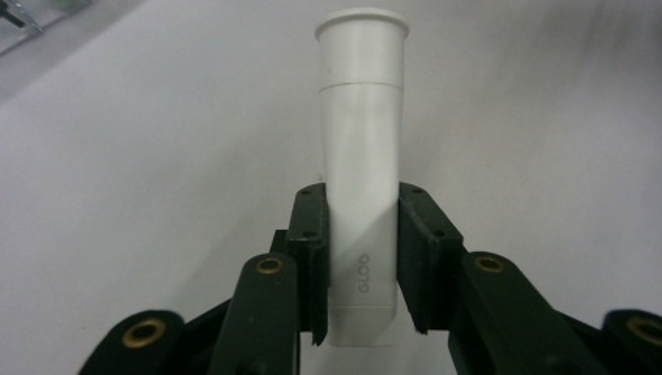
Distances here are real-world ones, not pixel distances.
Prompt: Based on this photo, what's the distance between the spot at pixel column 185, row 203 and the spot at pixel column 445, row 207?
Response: 11.6 centimeters

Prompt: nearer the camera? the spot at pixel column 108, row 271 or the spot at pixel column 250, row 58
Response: the spot at pixel column 108, row 271

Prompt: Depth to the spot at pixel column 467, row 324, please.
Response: 6.5 centimeters

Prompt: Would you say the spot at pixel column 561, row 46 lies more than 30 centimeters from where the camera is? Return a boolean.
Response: false

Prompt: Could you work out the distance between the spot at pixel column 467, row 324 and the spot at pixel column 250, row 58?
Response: 17.5 centimeters

